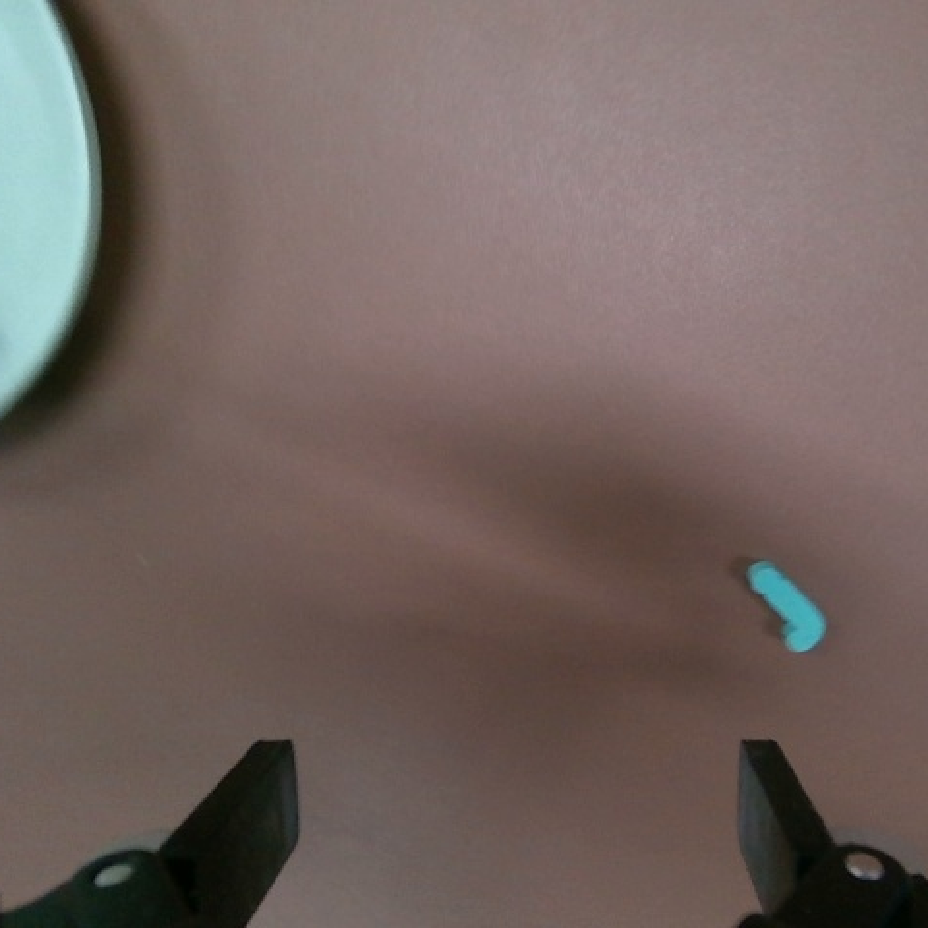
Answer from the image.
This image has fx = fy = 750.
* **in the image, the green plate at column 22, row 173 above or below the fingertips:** Above
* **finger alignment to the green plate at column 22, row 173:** Left by 16 centimetres / up by 15 centimetres
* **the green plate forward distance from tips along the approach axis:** 9 centimetres
